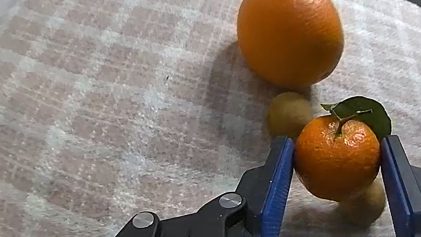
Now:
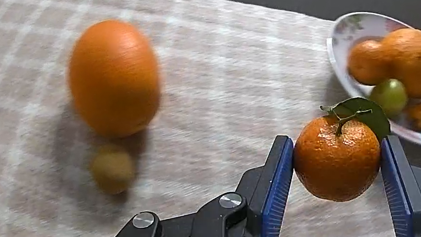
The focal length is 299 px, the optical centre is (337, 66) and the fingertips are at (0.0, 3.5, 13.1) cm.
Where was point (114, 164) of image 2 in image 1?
[303, 111]
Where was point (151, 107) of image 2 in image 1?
[334, 62]
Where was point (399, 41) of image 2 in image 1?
out of view
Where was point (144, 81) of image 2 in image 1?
[333, 37]
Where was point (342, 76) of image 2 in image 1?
out of view
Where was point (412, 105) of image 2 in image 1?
out of view
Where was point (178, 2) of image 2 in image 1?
out of view
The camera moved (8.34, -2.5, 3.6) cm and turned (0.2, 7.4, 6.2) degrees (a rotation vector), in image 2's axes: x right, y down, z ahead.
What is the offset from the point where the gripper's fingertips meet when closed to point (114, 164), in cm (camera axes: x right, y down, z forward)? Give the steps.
Match in image 1: (303, 111)
Lens distortion: too large to triangulate
Estimated depth ≈ 12.1 cm
Right of the camera ≈ -12.0 cm
Down from the camera ≈ 5.2 cm
From the fingertips = (right, down, depth) − fingertips = (-12.0, 5.2, 12.1) − (0.0, 3.5, 13.1) = (-12.0, 1.7, -1.0) cm
Between the fingers? no
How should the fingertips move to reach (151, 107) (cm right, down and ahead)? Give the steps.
Match in image 1: (334, 62)
Lens distortion: too large to triangulate
Estimated depth ≈ 14.9 cm
Right of the camera ≈ -10.9 cm
Down from the camera ≈ 2.4 cm
From the fingertips = (right, down, depth) − fingertips = (-10.9, 2.4, 14.9) − (0.0, 3.5, 13.1) = (-10.9, -1.1, 1.8) cm
Between the fingers? no
